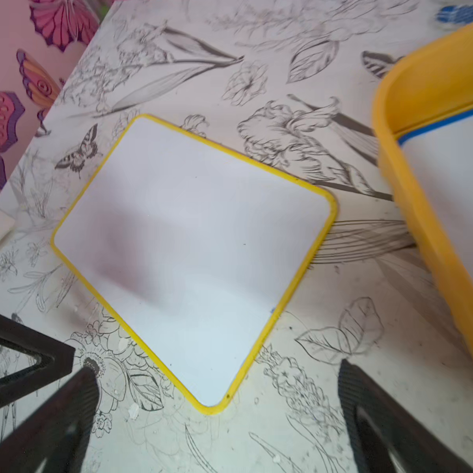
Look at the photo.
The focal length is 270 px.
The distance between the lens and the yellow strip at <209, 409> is 22.4 cm.
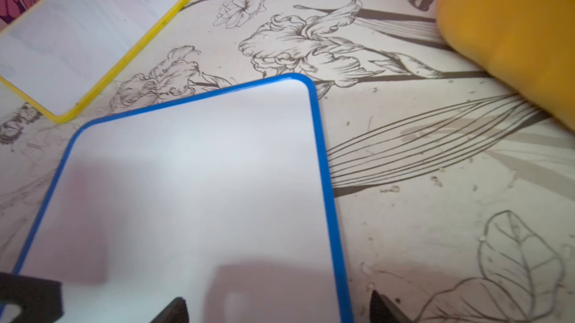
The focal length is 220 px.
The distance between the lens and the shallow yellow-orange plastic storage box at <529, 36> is 9.9 cm.
